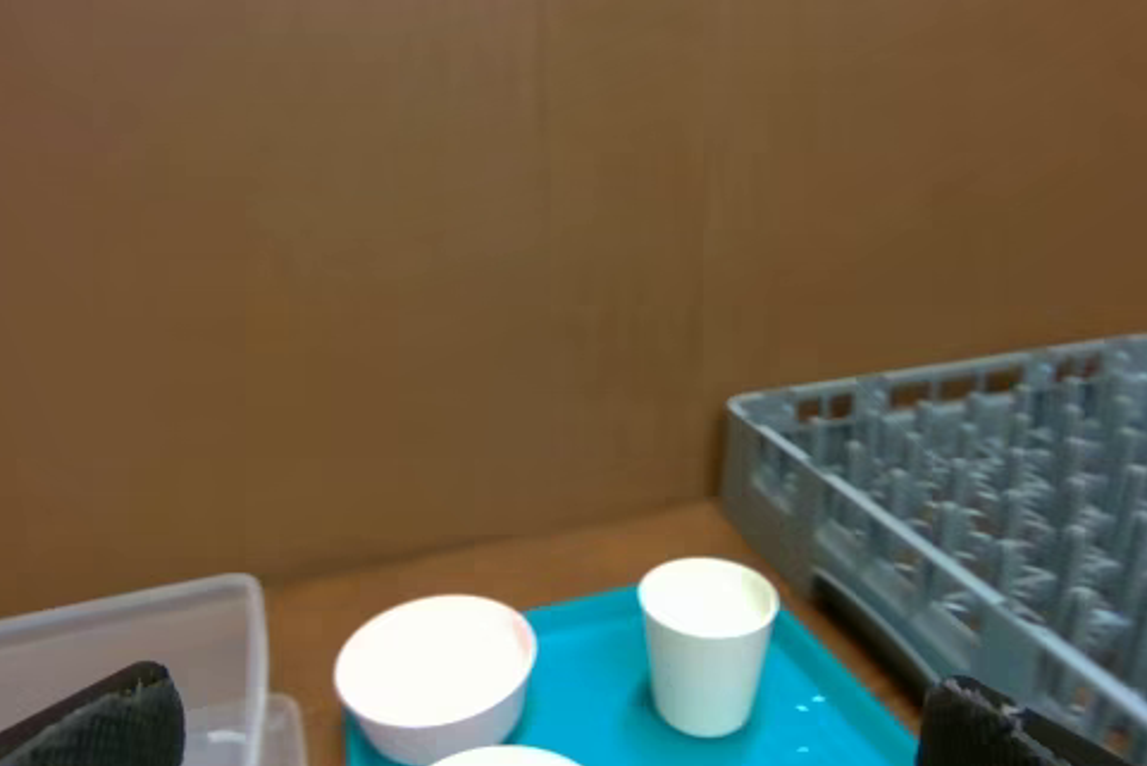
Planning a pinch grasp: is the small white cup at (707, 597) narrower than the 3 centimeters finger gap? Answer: No.
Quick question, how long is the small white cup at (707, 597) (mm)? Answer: ~102 millimeters.
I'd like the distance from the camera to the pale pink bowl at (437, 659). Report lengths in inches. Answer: ~20 inches.
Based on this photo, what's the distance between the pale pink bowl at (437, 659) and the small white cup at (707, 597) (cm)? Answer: ~18 centimeters.
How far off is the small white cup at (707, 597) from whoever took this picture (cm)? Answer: ~47 centimeters.
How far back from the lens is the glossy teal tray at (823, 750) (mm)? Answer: ~442 millimeters.
